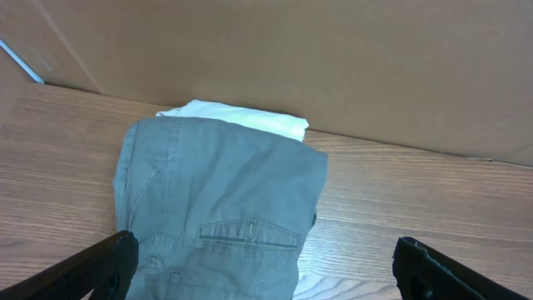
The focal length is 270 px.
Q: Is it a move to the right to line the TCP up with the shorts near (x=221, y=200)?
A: No.
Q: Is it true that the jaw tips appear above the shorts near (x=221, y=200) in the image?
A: No.
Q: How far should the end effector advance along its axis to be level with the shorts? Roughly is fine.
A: 0.21 m.
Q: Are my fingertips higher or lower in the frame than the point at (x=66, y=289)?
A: Higher.
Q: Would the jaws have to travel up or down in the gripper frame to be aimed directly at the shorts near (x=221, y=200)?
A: Down.
